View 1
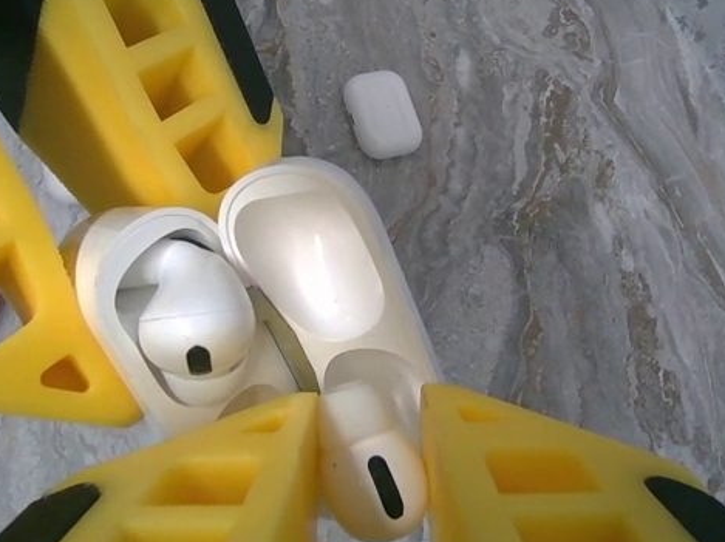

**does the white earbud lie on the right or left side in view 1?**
left

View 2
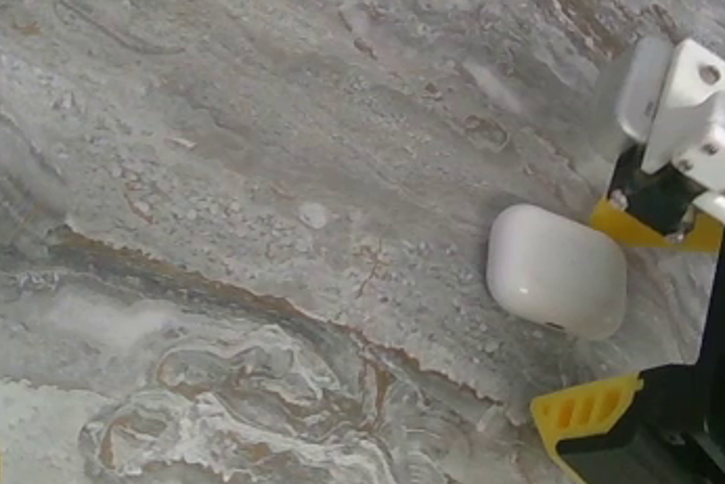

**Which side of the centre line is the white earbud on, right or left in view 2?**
right

